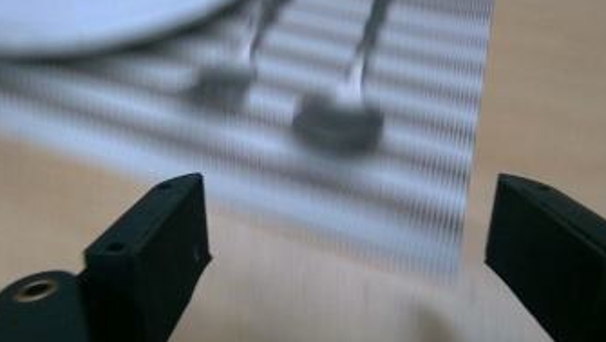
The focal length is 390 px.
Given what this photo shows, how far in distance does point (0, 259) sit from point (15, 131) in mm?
59

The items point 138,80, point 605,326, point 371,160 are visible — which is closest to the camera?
point 605,326

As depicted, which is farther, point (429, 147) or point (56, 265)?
point (429, 147)

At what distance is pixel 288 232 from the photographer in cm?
13.3

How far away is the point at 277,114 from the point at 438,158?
68 mm

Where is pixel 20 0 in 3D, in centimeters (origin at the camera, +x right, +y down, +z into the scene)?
(-15.2, -9.2, 21.4)

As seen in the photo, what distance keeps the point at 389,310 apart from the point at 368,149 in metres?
0.06

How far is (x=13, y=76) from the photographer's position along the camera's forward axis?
18.2cm

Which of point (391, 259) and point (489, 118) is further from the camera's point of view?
point (489, 118)

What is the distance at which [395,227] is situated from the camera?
0.13 meters

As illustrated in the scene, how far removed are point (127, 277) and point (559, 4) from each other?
27.1 cm

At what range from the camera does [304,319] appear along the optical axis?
11.6 cm

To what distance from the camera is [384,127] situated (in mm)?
162

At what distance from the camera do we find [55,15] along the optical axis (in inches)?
8.05

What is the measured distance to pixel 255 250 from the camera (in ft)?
0.42

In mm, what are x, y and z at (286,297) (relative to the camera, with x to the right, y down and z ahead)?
(-5, 39, 120)

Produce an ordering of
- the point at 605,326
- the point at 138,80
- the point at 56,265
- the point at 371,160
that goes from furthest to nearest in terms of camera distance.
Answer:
the point at 138,80, the point at 371,160, the point at 56,265, the point at 605,326

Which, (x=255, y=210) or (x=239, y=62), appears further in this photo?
(x=239, y=62)

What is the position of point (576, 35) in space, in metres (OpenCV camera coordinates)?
(0.149, -0.074, 0.209)

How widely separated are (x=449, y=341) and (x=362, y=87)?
0.361 ft

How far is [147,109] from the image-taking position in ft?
0.56

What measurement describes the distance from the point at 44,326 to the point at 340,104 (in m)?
0.14

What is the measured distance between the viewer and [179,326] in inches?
4.53
